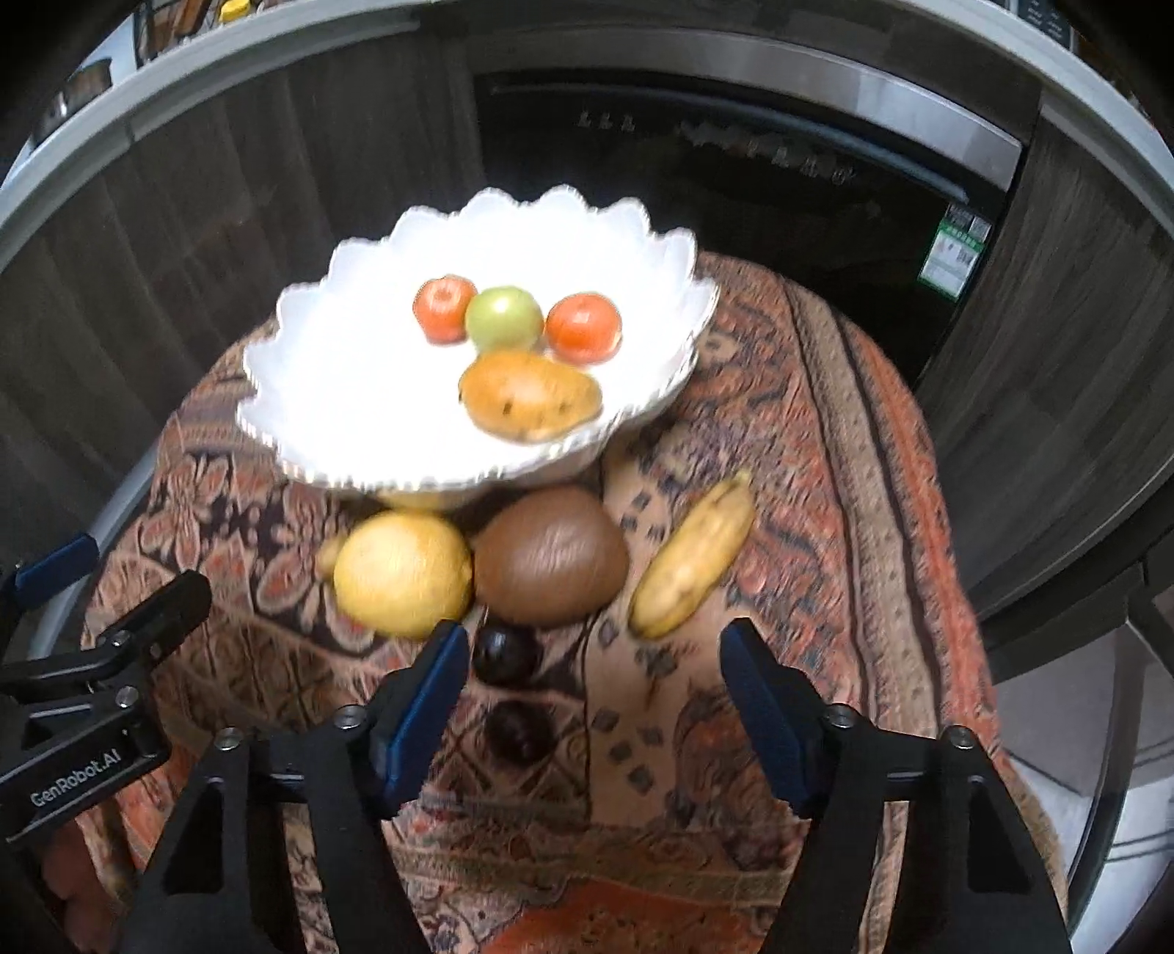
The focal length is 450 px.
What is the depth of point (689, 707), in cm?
16.9
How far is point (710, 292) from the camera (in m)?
0.210
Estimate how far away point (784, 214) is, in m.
0.336
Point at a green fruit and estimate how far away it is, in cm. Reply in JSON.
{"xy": [503, 316], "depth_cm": 24.2}
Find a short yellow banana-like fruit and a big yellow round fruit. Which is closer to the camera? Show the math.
Short yellow banana-like fruit: at (711, 534), depth ≈ 19.0 cm
Big yellow round fruit: at (401, 568), depth ≈ 15.9 cm
Compare the depths: 15.9 < 19.0
Closer: big yellow round fruit
